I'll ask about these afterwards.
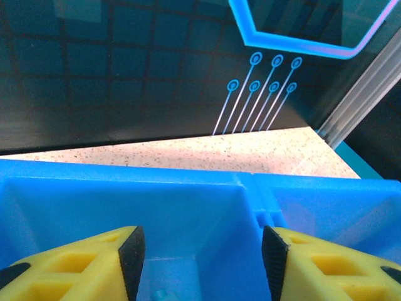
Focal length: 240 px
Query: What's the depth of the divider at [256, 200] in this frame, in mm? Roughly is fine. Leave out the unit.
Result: 154
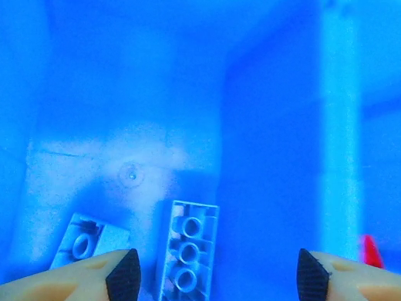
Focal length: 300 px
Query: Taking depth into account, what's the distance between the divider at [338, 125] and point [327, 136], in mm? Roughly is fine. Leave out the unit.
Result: 9
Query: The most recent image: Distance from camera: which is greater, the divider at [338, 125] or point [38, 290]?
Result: divider at [338, 125]
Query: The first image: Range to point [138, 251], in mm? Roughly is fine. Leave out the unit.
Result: 90
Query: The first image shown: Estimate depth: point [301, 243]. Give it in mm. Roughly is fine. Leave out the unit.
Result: 74
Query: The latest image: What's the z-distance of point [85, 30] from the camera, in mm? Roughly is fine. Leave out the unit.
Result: 208
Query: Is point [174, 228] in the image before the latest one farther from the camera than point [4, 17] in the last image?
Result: Yes.
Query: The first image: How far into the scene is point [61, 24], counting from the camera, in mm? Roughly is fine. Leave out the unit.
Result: 198
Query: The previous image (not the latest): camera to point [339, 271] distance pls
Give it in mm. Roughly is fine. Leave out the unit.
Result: 69
